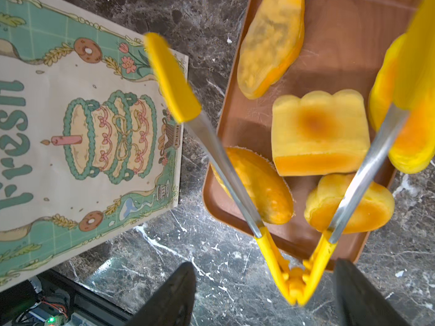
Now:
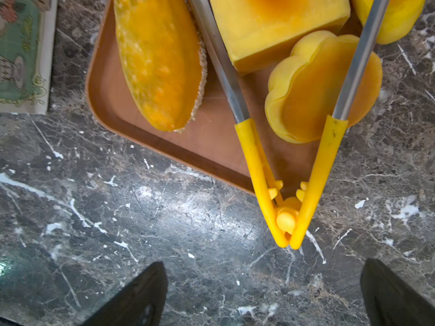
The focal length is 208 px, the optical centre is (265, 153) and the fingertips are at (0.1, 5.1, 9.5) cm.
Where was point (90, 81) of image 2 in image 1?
[204, 188]
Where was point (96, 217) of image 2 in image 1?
[207, 269]
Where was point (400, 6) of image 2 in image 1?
[413, 156]
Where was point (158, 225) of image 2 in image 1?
[246, 278]
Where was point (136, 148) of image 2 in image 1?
[230, 228]
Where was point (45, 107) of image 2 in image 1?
[177, 202]
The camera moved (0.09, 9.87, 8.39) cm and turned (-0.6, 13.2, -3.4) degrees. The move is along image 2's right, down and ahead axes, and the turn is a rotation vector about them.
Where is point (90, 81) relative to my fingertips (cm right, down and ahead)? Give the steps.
In image 1: (204, 188)
Lens distortion: small, but non-square pixels can throw off triangulation
Estimated depth ≈ 18.6 cm
Right of the camera ≈ -15.7 cm
Down from the camera ≈ -6.0 cm
From the fingertips = (right, down, depth) − fingertips = (-15.7, -6.0, 18.6) − (0.1, 5.1, 9.5) = (-15.8, -11.1, 9.1) cm
Would the fingertips close on that exact spot? no
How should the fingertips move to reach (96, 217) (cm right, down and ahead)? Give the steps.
In image 1: (207, 269)
Lens distortion: small, but non-square pixels can throw off triangulation
Estimated depth ≈ 21.6 cm
Right of the camera ≈ -17.6 cm
Down from the camera ≈ 6.2 cm
From the fingertips = (right, down, depth) − fingertips = (-17.6, 6.2, 21.6) − (0.1, 5.1, 9.5) = (-17.7, 1.1, 12.1) cm
Would the fingertips close on that exact spot? no
